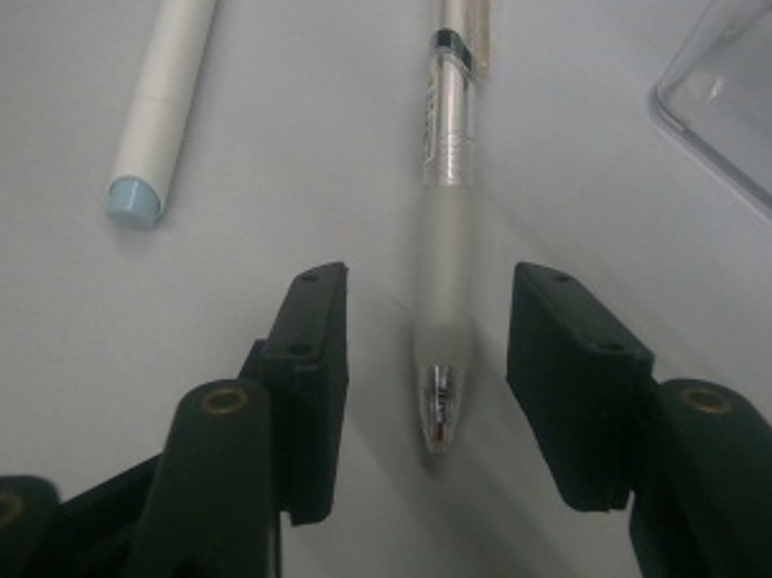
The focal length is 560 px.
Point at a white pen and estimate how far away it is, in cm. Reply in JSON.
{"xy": [442, 319], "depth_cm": 11.4}
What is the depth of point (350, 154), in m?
0.136
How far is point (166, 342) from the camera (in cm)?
12.1
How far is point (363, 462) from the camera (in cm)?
11.1
